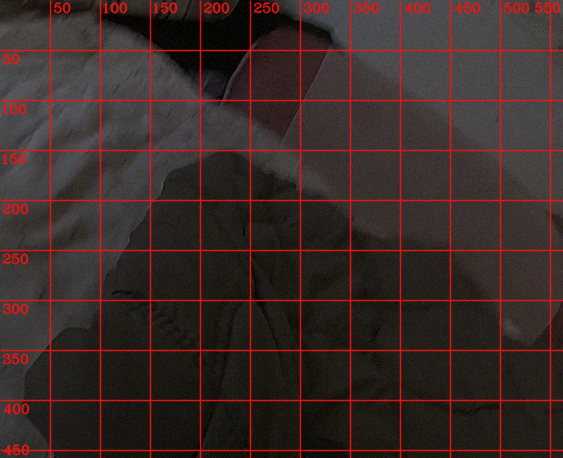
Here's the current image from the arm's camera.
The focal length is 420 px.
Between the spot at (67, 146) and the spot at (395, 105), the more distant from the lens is the spot at (395, 105).
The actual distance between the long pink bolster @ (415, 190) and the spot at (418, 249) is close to 38.1 centimetres.
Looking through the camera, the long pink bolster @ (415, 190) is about 61.0 centimetres away.
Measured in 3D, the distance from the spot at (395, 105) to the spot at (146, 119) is 37.3 centimetres.
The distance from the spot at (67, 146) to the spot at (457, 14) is 77.3 centimetres.
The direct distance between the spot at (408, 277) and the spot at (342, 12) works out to 70.7 centimetres.
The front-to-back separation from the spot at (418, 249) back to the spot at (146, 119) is 23.2 centimetres.
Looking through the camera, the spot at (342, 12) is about 76.3 centimetres away.
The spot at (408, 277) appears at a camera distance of 23.3 centimetres.
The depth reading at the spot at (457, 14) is 72.9 centimetres.
